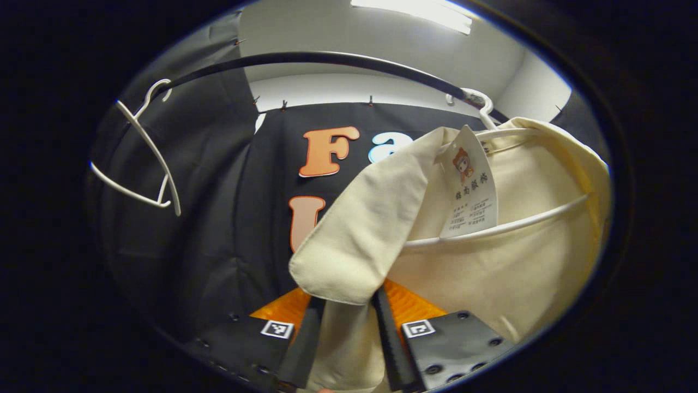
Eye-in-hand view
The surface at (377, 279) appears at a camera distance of 0.100 m.
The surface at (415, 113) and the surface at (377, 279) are 1.053 m apart.
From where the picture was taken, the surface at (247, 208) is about 0.716 m away.
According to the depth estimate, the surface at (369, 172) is 0.127 m from the camera.
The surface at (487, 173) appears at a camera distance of 0.091 m.
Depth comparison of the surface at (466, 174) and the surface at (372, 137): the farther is the surface at (372, 137).
